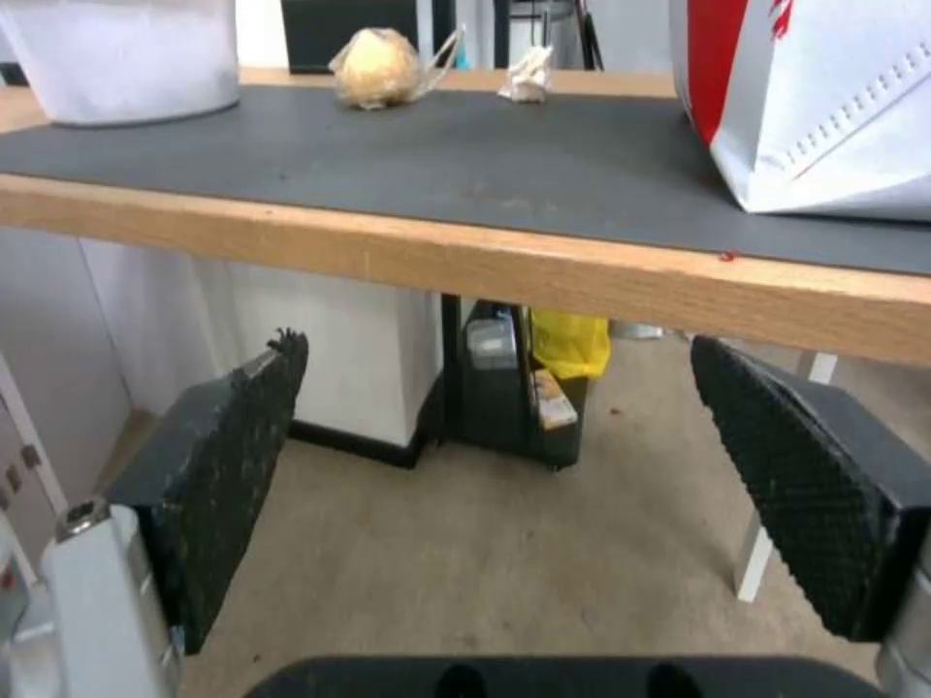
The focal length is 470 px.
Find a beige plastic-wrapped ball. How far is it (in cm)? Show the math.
Position in the image: (378, 66)
Endpoints: (334, 78), (419, 57)
Apparent span = √((419 − 334)² + (78 − 57)²) = 88 px
Real span ≈ 9.7 cm
Distance from the camera = focal length × real span ÷ apparent span = 470 × 9.7 ÷ 88 = 51.8 cm
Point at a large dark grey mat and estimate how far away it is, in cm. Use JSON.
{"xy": [465, 165], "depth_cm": 34.2}
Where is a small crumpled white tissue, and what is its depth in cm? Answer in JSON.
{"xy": [526, 77], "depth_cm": 52.4}
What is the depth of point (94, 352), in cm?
127.5
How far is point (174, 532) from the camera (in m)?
0.072
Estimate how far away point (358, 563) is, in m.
1.077
